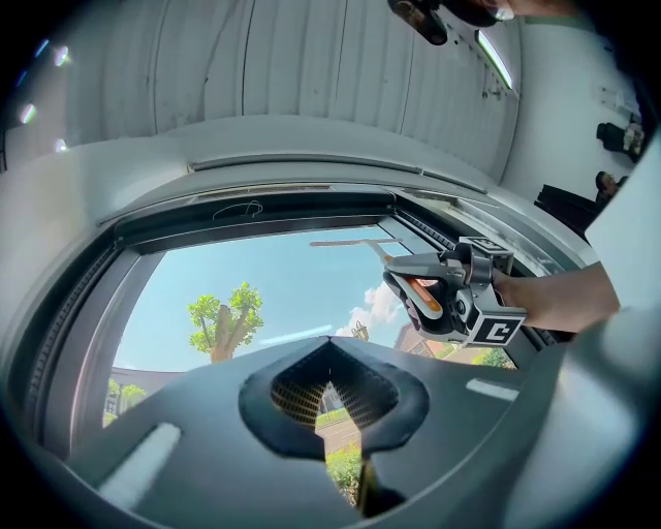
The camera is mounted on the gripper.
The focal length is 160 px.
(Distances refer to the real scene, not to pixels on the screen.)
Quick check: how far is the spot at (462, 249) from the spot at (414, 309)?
10.5 cm
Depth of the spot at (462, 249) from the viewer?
17.4 cm
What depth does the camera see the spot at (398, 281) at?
20.2 cm
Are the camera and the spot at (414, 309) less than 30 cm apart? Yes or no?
yes
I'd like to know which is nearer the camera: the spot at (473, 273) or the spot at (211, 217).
the spot at (473, 273)
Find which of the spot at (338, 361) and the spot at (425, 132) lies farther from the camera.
the spot at (425, 132)
